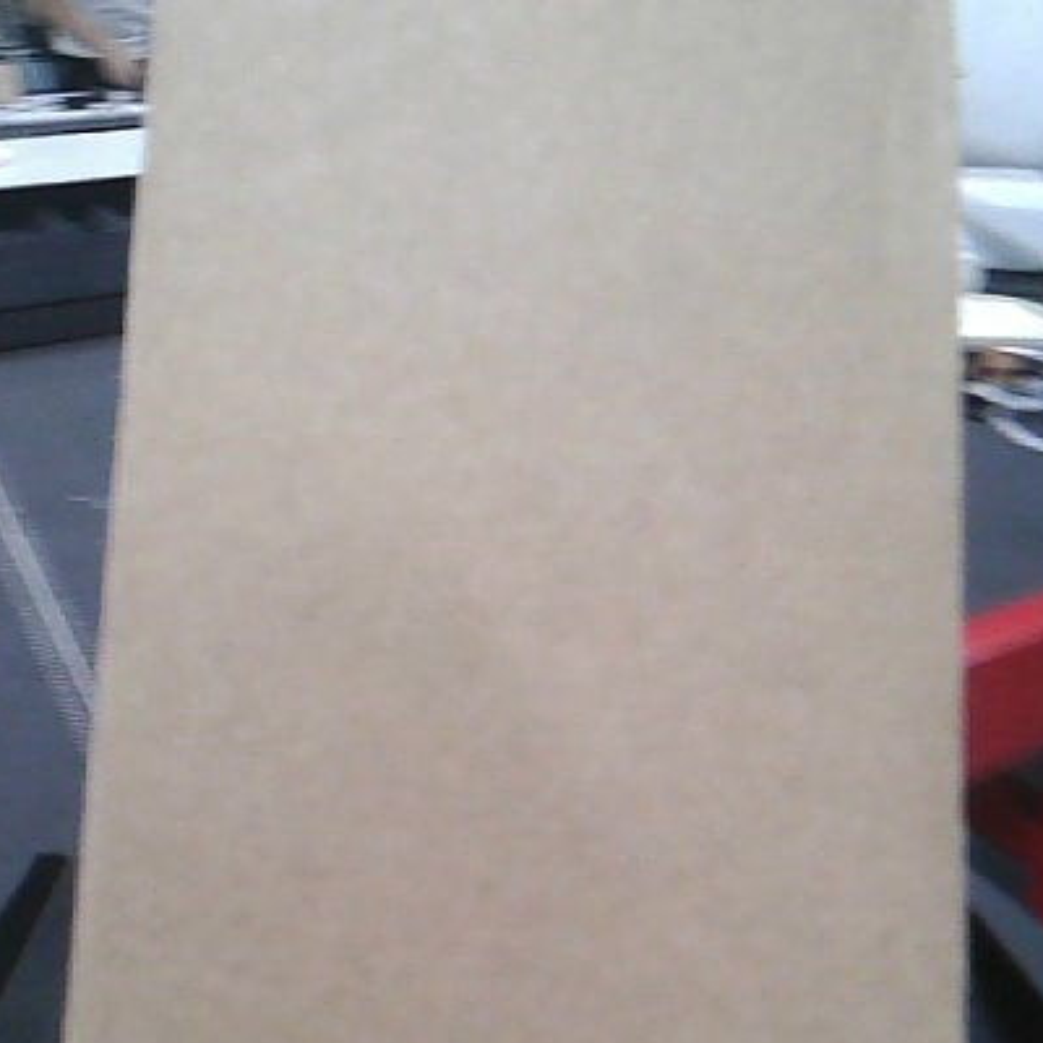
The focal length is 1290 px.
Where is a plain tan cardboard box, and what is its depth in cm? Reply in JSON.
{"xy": [525, 859], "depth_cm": 8.0}
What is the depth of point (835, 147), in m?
0.09
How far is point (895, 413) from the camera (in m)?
0.08
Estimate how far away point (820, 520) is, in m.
0.08
